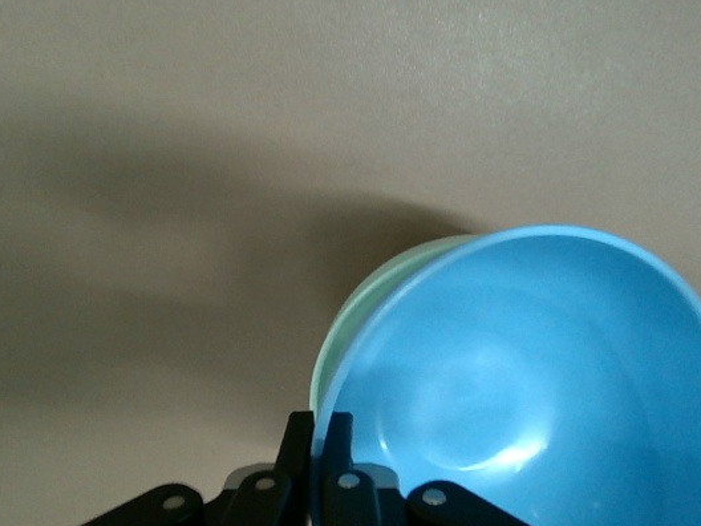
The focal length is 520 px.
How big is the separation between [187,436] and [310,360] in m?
0.074

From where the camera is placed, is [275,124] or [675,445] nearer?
[675,445]

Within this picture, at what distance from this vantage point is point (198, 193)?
0.727 feet

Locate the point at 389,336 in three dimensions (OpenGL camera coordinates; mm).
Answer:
(13, -24, -166)

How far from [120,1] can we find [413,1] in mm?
115

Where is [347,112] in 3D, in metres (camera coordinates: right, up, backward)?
(-0.001, 0.064, -0.215)

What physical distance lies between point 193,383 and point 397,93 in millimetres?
166

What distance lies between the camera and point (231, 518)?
10.2 centimetres

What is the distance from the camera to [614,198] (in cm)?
23.7

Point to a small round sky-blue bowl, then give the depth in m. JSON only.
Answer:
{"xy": [542, 393], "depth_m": 0.180}

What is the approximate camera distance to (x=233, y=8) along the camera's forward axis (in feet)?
0.652

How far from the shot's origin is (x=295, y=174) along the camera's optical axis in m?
0.222

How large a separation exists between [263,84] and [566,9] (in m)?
0.129

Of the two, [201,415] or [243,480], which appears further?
[201,415]

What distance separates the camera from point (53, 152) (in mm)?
211

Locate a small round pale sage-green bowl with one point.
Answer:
(369,302)

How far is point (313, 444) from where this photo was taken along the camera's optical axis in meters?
0.139

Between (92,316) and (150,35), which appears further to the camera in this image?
(92,316)

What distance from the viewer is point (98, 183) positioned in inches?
8.54
